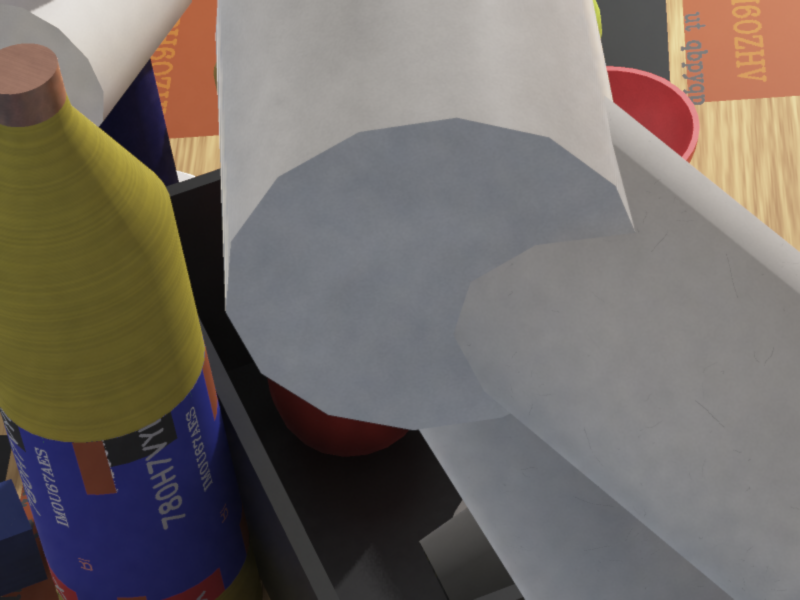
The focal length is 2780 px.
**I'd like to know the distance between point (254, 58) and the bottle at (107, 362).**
roughly 15.5 inches

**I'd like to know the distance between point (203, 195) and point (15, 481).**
roughly 6.6 inches

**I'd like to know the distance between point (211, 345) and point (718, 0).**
roughly 17.8 inches

